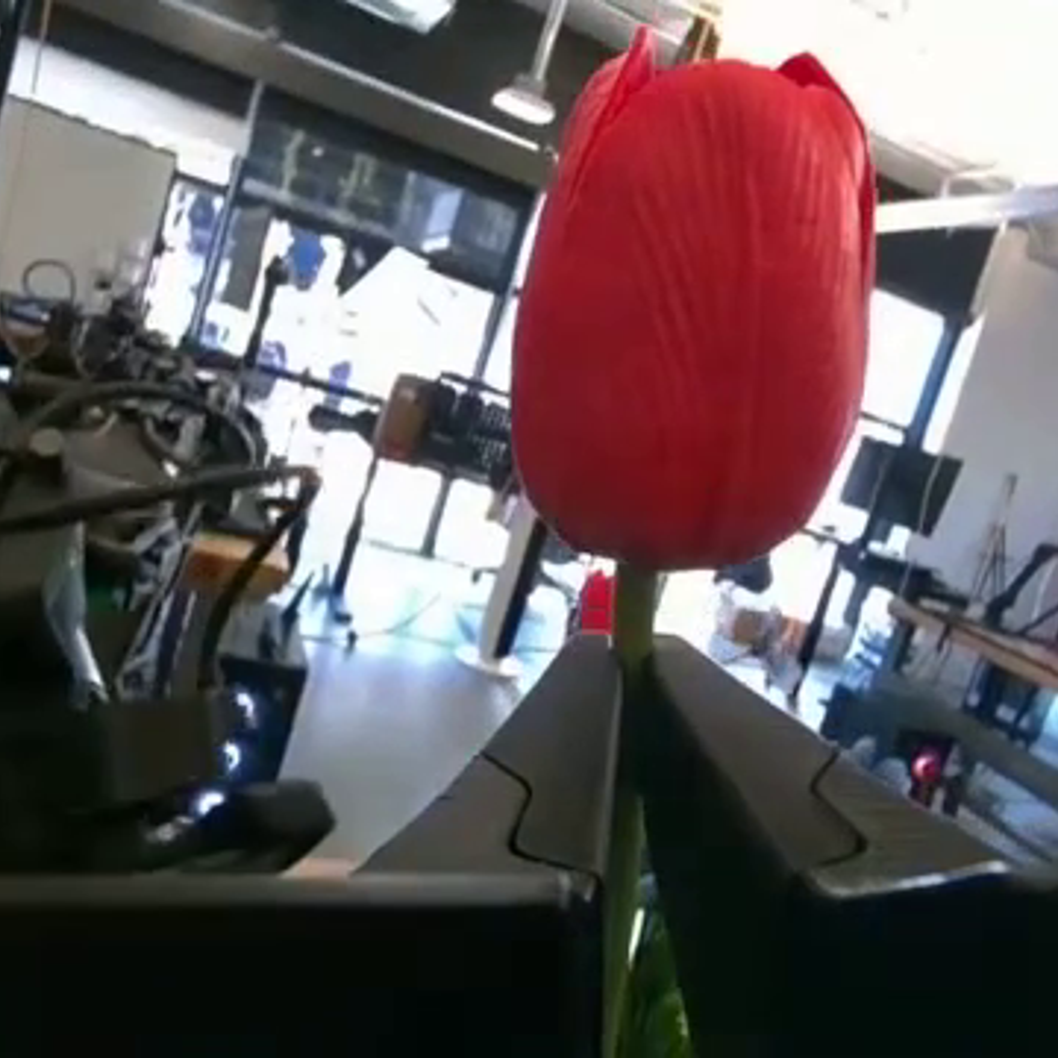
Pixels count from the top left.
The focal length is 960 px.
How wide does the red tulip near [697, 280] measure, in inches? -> 1.3 inches
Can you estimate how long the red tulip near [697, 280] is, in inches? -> 1.9 inches
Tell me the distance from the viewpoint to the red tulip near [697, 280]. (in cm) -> 9.0 centimeters
